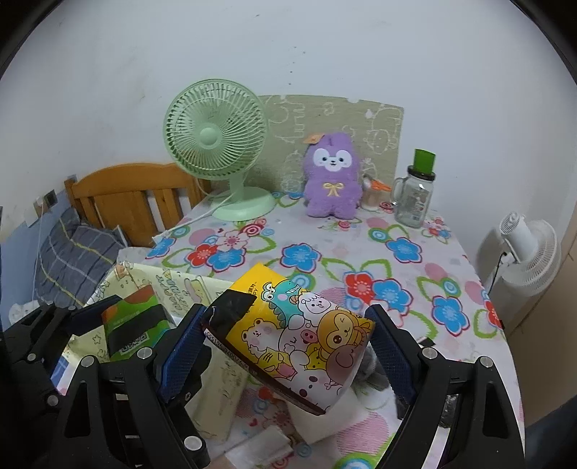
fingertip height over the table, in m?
To bring its tips level with the table, the hand must descend 0.150 m.
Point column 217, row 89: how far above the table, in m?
Measured up from the table, point column 217, row 89 is at 0.298 m.
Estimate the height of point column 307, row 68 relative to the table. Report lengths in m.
Measured up from the table, point column 307, row 68 is at 0.359 m.
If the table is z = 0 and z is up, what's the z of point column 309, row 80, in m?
Relative to the table, the height of point column 309, row 80 is 0.326 m.
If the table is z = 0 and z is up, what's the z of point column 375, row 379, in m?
Point column 375, row 379 is 0.026 m above the table.
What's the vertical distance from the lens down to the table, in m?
The lens's height over the table is 0.257 m.
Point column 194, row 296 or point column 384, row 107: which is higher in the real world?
The one that's higher is point column 384, row 107.
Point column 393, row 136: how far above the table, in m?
Point column 393, row 136 is 0.193 m above the table.
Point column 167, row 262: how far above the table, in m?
Relative to the table, the height of point column 167, row 262 is 0.000 m.
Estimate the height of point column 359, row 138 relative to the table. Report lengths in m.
Measured up from the table, point column 359, row 138 is at 0.173 m.
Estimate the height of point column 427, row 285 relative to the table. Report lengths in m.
Point column 427, row 285 is 0.000 m above the table.
